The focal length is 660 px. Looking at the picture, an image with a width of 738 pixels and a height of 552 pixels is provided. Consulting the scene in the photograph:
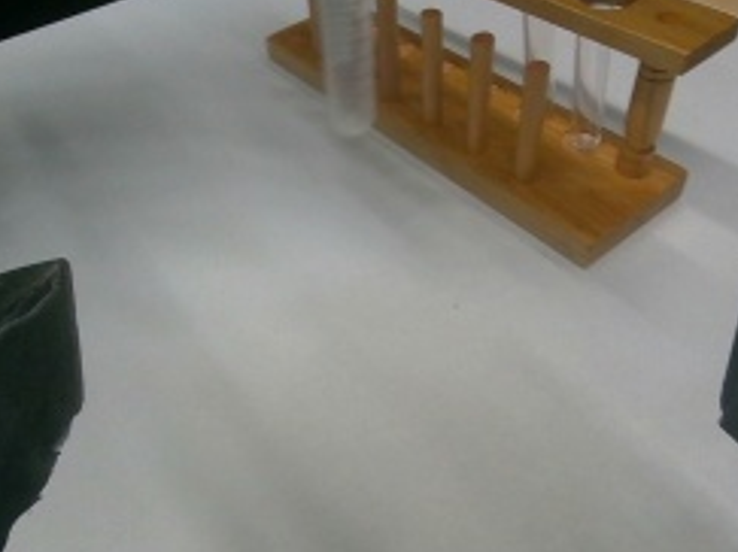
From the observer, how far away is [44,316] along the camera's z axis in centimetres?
7.6

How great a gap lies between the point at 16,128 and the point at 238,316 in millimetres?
212

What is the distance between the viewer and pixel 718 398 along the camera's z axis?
235 millimetres

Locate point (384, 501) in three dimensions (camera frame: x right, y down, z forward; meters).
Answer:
(0.004, 0.073, 0.216)

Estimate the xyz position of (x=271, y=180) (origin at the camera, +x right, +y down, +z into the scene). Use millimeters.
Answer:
(-49, -48, 328)

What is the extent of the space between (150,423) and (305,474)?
0.204 feet

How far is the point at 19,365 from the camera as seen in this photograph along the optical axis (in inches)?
2.80

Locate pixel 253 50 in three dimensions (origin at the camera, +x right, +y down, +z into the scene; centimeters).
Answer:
(-7.5, -14.6, 41.6)

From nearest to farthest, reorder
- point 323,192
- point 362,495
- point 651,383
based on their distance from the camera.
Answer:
point 362,495
point 651,383
point 323,192

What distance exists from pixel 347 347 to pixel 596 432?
0.306ft

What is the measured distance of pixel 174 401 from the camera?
24.5 centimetres

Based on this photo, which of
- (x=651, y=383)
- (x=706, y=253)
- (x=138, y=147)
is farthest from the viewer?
(x=138, y=147)

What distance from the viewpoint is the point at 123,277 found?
28.9 cm

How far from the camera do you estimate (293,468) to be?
225 millimetres

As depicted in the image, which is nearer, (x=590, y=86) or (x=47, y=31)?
(x=590, y=86)

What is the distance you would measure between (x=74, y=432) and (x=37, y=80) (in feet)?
0.89

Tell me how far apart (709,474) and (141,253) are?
0.786 feet

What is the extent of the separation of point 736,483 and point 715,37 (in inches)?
5.93

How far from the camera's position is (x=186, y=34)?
0.44 meters

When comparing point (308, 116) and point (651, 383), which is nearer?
point (651, 383)

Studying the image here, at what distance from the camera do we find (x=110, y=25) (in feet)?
1.48

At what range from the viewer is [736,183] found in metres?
0.31

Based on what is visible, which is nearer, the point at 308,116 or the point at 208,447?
the point at 208,447
